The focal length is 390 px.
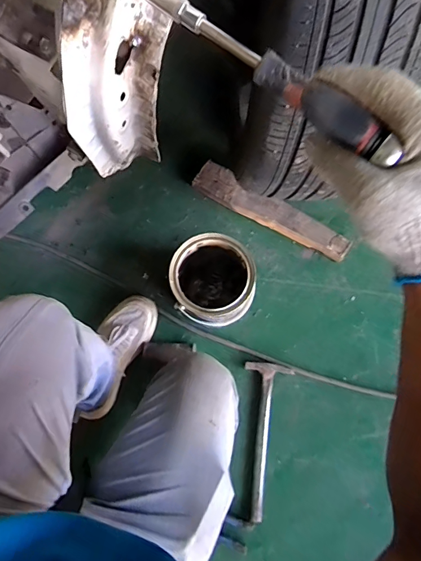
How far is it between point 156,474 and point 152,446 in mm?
42

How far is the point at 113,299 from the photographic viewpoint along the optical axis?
904mm

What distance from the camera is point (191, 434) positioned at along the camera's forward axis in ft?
1.921

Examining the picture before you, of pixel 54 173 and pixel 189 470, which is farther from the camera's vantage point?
pixel 54 173

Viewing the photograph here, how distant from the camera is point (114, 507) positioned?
1.743ft

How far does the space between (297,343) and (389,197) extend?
0.665m

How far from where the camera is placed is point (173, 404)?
0.619 meters

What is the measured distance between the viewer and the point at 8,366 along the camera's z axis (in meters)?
0.370

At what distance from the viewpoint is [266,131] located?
1.765 feet

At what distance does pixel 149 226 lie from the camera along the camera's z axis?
3.057ft

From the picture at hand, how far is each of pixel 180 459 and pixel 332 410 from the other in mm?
398

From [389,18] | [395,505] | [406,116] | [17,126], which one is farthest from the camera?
[17,126]

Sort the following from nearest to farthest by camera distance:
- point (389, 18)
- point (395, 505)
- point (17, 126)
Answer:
1. point (395, 505)
2. point (389, 18)
3. point (17, 126)

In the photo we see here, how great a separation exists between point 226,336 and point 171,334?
0.404 ft

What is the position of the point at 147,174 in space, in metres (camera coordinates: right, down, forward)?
(-0.153, -0.258, 0.962)

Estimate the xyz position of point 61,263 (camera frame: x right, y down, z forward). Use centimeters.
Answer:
(-34.7, -4.0, 91.7)

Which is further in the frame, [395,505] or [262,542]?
[262,542]

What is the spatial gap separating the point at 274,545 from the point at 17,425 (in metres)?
0.595

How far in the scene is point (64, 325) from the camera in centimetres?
41.2

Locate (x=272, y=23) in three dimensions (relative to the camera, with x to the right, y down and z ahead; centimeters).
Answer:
(7.0, -29.2, 44.9)

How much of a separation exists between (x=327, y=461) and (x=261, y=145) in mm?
627

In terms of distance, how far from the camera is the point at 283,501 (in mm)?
758
